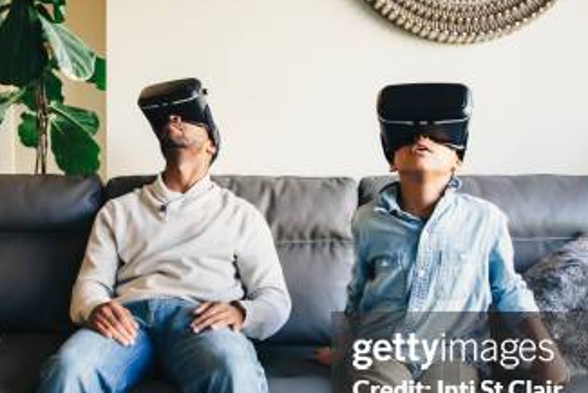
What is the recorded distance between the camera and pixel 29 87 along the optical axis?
248cm

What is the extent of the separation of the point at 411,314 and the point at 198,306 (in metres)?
0.50

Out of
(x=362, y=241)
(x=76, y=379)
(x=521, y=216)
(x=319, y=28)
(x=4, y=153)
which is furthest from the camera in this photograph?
(x=4, y=153)

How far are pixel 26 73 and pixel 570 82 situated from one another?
1.83 m

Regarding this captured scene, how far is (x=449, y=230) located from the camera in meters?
1.53

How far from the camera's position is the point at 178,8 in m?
2.32

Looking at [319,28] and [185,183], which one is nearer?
[185,183]

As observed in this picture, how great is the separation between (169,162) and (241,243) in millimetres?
302

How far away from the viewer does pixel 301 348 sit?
5.95 ft

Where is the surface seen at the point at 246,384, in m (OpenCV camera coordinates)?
(-0.09, 0.38, 1.36)

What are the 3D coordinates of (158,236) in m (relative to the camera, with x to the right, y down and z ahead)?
(-0.35, 0.10, 1.75)

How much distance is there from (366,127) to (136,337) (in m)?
1.18

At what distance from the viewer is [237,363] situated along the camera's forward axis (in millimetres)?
1392

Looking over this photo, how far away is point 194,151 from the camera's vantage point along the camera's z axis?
183 cm

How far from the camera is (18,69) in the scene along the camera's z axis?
229 centimetres

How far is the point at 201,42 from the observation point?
2.33 metres

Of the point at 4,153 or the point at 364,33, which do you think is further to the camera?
the point at 4,153

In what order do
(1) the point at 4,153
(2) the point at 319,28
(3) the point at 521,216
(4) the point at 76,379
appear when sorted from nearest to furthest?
(4) the point at 76,379 < (3) the point at 521,216 < (2) the point at 319,28 < (1) the point at 4,153

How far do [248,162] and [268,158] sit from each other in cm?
7

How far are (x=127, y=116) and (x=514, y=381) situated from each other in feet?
4.79

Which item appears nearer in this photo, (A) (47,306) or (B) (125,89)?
(A) (47,306)

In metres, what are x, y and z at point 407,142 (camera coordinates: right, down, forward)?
(0.25, -0.12, 1.56)

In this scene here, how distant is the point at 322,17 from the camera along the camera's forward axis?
236 centimetres
